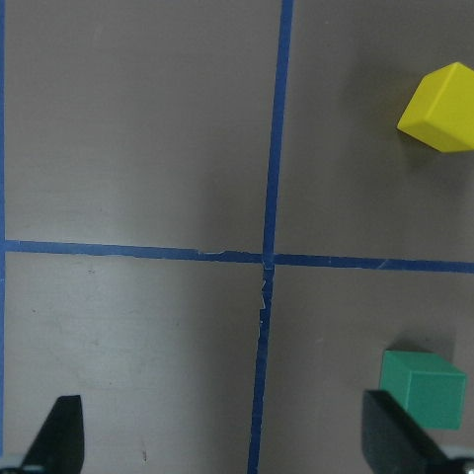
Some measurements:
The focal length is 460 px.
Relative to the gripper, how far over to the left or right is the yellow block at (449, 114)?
Right by 19.1cm.

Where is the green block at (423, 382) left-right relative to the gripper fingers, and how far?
Right by 18.4cm.

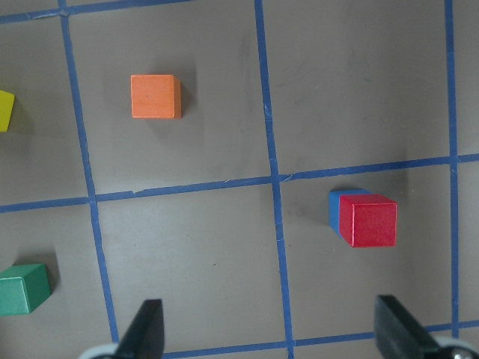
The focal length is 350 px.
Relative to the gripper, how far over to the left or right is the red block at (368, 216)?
Right by 12.1cm.

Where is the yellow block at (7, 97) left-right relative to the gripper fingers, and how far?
Left by 30.5cm.

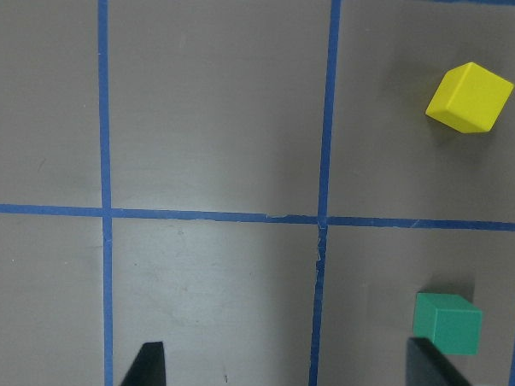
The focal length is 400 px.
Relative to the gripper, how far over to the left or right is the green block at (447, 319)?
Right by 18.9cm.

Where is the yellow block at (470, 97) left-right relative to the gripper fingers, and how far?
Right by 19.5cm.

